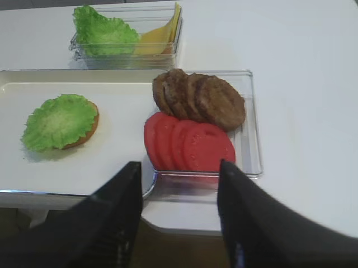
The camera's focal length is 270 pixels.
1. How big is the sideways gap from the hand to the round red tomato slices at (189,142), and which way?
1.4 cm right
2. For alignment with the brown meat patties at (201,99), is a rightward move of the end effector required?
Yes
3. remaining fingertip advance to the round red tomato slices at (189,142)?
Roughly 22.0 cm
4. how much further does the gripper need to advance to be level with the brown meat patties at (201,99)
Roughly 26.7 cm
